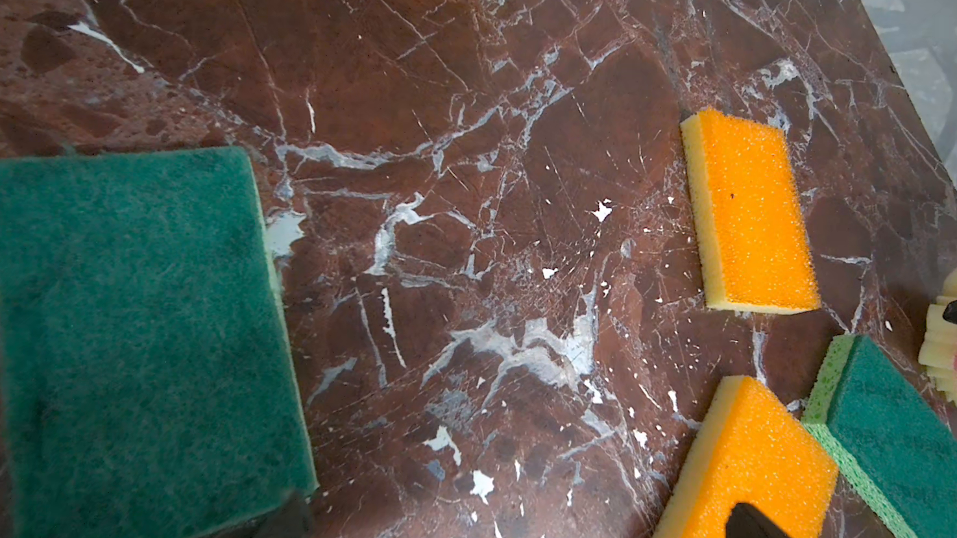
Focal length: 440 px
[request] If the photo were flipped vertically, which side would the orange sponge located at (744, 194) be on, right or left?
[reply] right
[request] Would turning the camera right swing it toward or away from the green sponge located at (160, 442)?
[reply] away from
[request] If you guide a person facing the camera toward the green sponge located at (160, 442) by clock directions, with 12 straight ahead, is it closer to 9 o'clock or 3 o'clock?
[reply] 3 o'clock
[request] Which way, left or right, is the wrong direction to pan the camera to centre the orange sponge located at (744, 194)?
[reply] left
